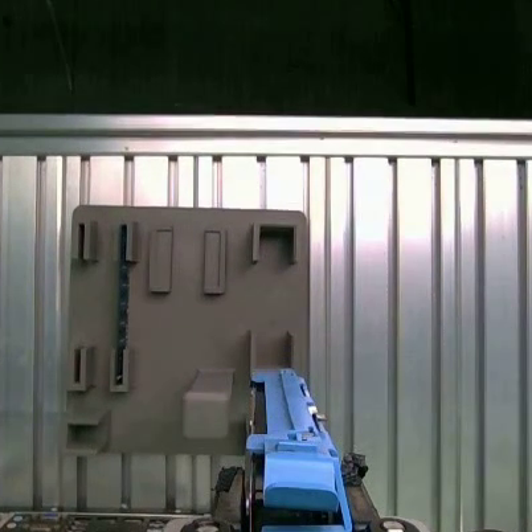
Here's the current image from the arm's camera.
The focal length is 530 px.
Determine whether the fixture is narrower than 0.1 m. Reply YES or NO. NO.
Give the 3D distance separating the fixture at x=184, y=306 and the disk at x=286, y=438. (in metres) About 0.313 m.
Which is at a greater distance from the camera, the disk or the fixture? The fixture.
